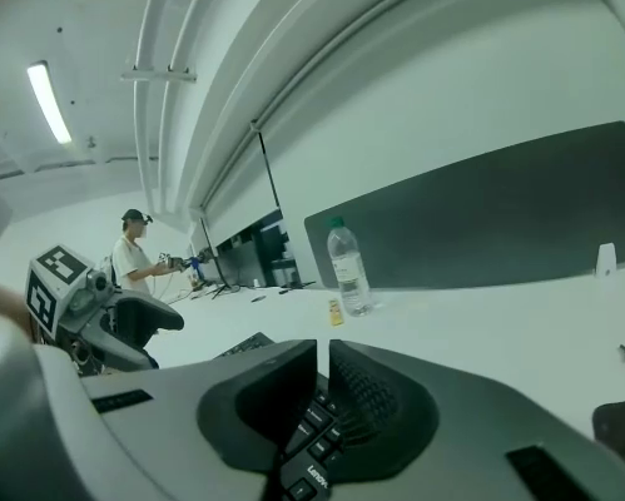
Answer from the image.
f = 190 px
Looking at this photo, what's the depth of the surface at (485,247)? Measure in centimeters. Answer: 27.3 cm
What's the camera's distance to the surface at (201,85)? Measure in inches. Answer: 38.2 in
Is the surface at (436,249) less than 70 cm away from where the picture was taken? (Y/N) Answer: Y
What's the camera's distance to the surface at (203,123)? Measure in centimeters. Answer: 121.3 cm
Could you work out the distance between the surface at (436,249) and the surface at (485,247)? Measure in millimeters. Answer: 97 mm
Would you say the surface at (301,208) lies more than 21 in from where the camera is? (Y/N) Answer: Y
